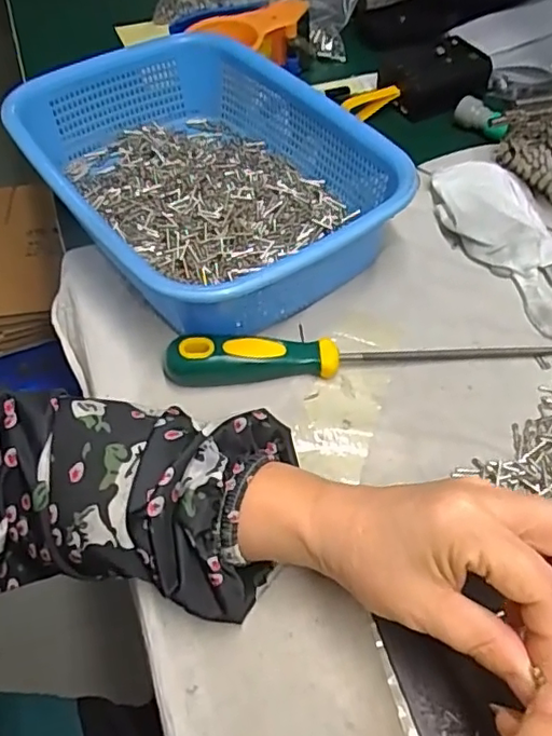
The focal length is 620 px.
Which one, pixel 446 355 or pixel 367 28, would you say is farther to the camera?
pixel 367 28

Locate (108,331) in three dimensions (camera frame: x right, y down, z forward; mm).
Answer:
(-114, -25, 424)

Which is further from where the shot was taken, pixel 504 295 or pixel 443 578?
pixel 504 295

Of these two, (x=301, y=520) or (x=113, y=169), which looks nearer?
(x=301, y=520)

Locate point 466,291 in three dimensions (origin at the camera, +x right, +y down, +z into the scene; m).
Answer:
(0.138, -0.055, 0.447)

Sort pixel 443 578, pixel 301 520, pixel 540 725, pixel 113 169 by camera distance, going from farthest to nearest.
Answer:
pixel 113 169 → pixel 301 520 → pixel 443 578 → pixel 540 725

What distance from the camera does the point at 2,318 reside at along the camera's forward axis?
0.799 m

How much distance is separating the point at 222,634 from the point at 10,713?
0.635ft

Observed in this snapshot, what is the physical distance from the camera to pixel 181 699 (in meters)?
0.290

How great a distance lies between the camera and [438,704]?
0.286 m

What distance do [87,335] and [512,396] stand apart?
28.2cm

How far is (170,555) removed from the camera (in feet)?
0.920

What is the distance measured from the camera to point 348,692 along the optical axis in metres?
0.291

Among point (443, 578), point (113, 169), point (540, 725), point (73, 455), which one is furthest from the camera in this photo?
point (113, 169)

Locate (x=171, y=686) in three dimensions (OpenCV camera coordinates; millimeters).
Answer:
(-49, 149, 293)

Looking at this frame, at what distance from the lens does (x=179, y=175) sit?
1.620 ft

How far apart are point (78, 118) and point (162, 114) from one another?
7.7 centimetres

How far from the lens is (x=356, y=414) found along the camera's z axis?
0.381 meters

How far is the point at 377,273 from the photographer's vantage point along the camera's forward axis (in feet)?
1.492

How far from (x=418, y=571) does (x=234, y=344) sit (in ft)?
0.621

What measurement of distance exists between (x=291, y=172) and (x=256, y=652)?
0.359 m

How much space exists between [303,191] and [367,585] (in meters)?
0.323

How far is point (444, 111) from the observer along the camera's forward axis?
1.883 ft
